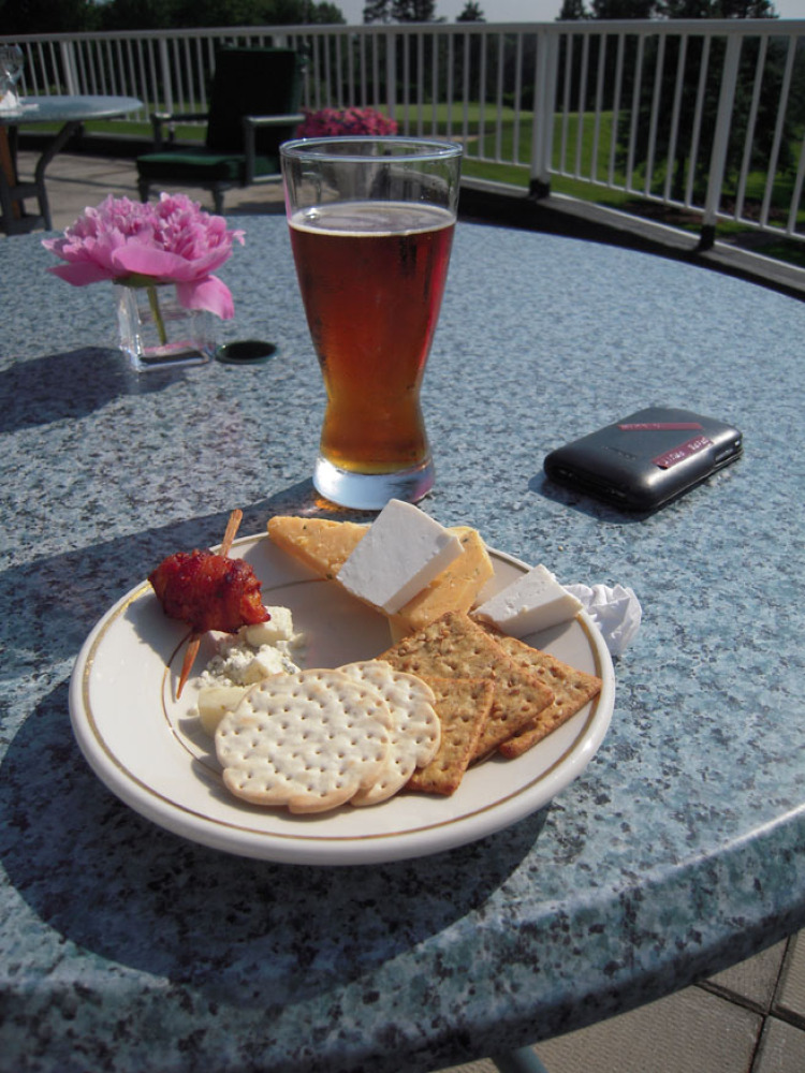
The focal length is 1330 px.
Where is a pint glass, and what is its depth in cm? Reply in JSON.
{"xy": [370, 300], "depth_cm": 61.5}
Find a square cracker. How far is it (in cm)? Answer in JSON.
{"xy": [474, 661], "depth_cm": 46.8}
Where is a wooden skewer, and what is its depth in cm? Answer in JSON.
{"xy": [198, 636], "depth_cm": 49.5}
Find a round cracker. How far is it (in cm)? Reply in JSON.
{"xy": [305, 740], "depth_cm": 43.0}
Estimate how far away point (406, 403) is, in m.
0.658
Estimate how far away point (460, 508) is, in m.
0.650
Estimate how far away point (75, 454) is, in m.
0.719
